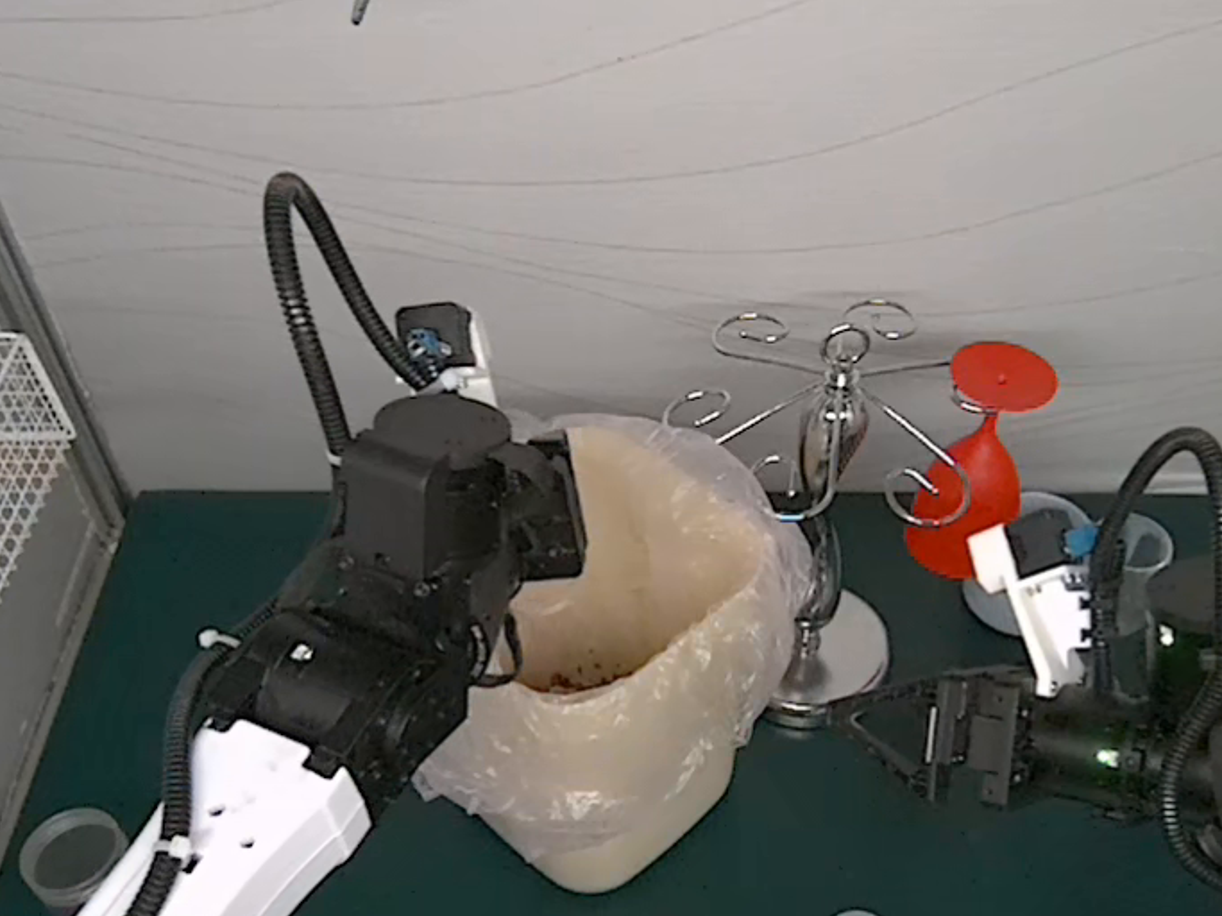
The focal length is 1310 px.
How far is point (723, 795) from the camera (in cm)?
101.4
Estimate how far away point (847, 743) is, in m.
0.669
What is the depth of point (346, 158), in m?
1.011
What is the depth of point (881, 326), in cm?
96.0
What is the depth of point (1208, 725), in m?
0.557
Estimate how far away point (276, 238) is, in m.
0.489
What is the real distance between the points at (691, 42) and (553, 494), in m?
0.450
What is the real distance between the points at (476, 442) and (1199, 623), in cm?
31.1
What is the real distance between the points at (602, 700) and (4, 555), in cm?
35.2
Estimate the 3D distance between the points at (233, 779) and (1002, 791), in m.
0.348
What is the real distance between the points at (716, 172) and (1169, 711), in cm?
61.2
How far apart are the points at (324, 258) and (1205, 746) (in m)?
0.435
